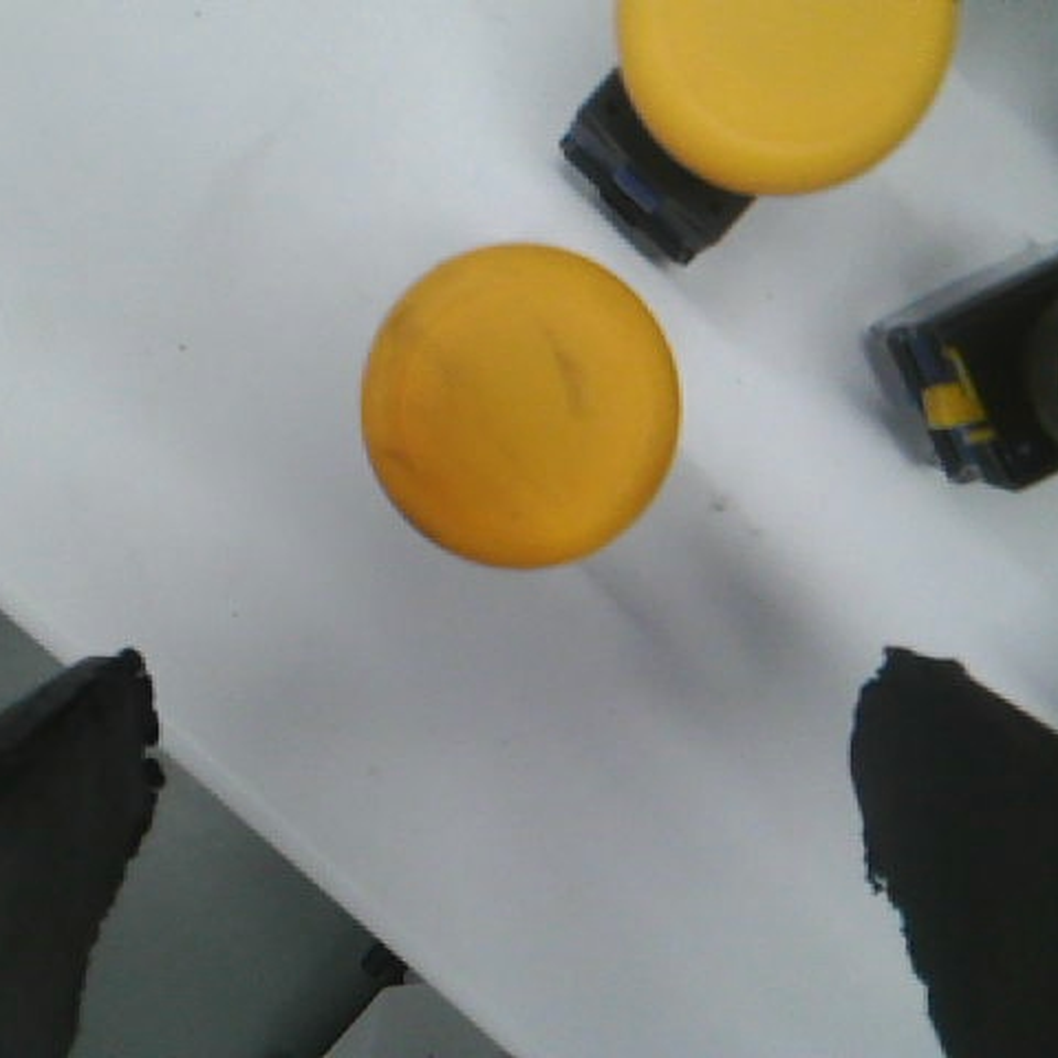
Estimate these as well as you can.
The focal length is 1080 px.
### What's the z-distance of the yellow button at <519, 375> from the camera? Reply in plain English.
Approximately 0.125 meters.

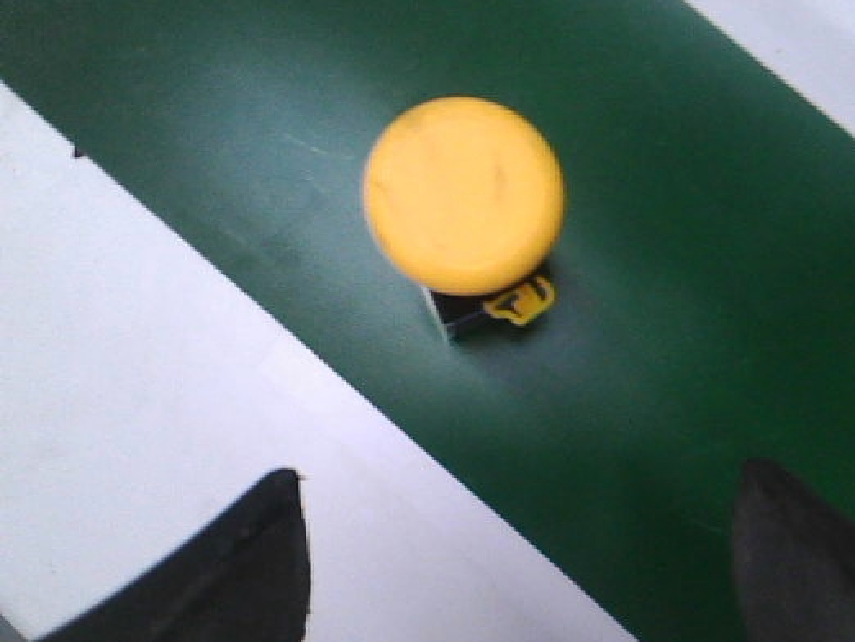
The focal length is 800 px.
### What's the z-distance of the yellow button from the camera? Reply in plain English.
Approximately 0.123 meters.

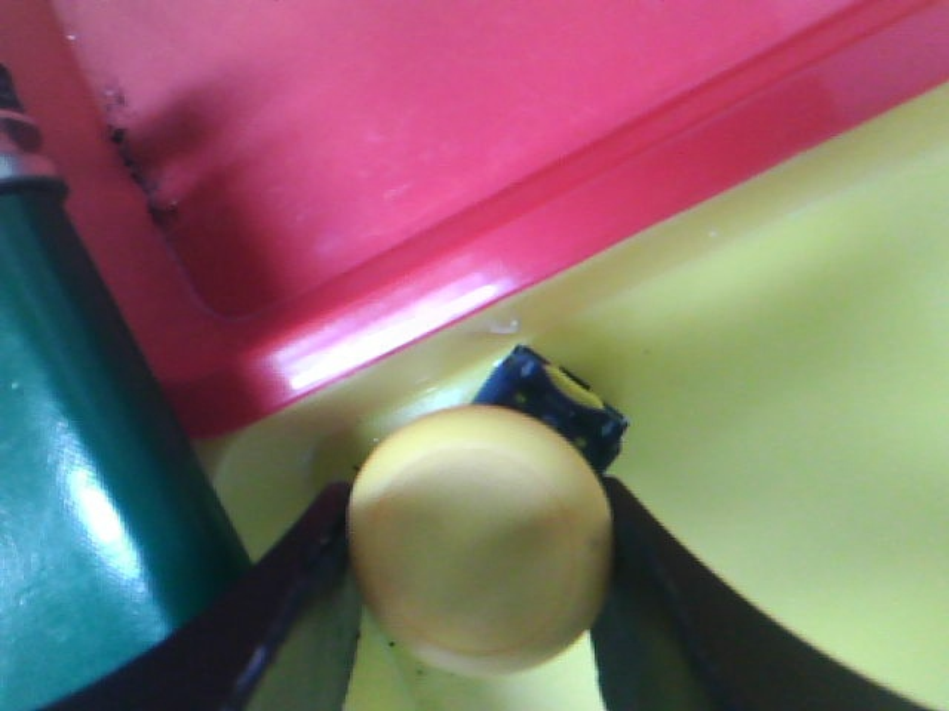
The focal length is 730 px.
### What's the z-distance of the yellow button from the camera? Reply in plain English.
Approximately 0.101 meters.

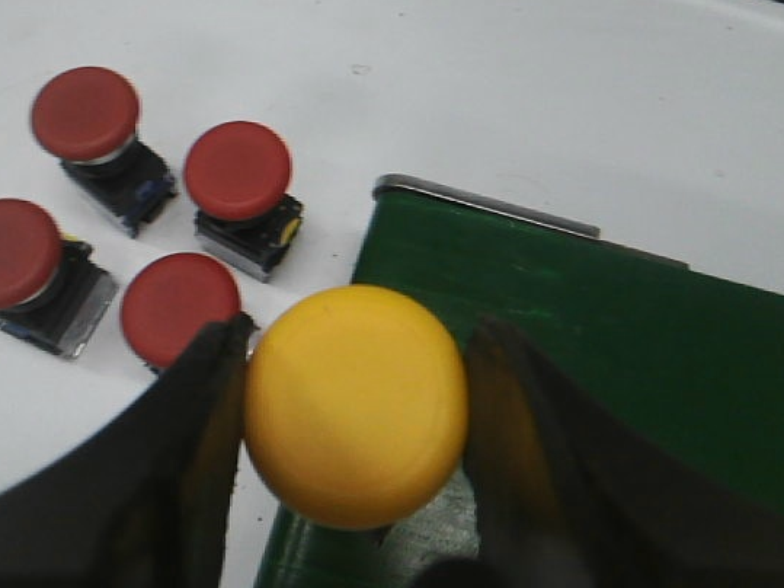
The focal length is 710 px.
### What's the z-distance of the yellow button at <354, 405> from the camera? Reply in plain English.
Approximately 0.113 meters.

